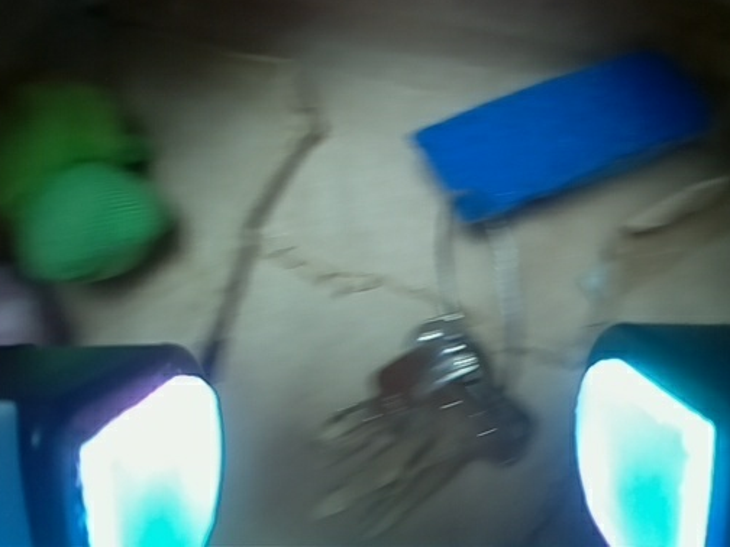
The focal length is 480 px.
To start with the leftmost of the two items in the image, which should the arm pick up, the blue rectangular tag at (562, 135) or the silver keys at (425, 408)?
The silver keys

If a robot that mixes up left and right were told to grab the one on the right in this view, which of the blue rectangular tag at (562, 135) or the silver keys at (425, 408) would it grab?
The silver keys

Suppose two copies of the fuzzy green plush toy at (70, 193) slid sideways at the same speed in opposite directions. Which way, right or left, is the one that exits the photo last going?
Right

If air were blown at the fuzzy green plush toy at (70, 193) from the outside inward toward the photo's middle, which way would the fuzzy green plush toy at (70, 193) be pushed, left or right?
Right

